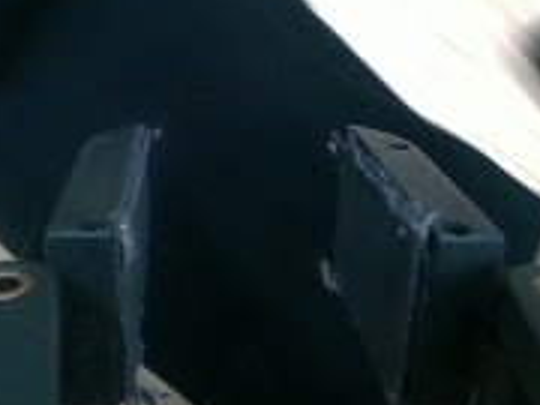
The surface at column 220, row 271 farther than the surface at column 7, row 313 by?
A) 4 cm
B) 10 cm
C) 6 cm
C) 6 cm
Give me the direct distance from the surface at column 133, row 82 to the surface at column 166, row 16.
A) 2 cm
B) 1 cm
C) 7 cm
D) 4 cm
A) 2 cm
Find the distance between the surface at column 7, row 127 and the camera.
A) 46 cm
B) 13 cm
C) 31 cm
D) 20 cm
B) 13 cm
